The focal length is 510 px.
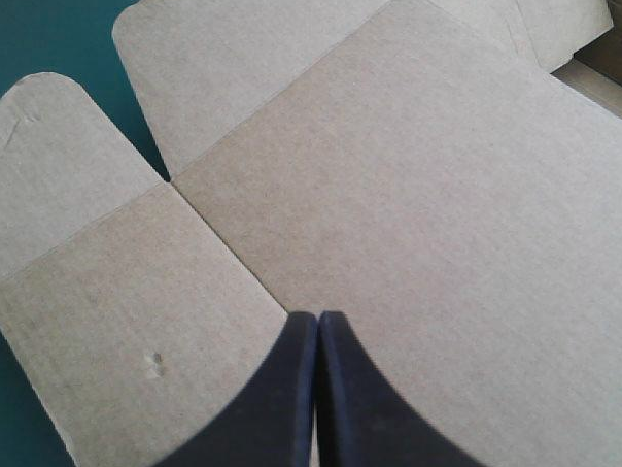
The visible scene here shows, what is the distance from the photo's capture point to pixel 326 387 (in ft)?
0.301

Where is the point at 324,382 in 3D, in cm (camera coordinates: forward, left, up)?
(9.5, -0.3, -2.7)

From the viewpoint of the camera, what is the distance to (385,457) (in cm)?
6.6

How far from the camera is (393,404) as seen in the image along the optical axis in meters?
0.081

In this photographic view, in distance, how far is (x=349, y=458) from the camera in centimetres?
6.6

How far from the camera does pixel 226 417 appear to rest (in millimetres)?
77

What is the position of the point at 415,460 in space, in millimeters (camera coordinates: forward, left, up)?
(66, -13, -29)

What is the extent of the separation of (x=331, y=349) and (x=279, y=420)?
2.5 centimetres

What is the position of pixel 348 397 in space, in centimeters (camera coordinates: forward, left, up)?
(8.3, -0.6, -2.6)

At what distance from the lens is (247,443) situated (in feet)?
0.227

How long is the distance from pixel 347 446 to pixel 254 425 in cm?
1.4

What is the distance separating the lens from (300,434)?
2.85 inches

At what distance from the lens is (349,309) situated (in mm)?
214

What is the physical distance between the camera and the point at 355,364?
0.307 feet
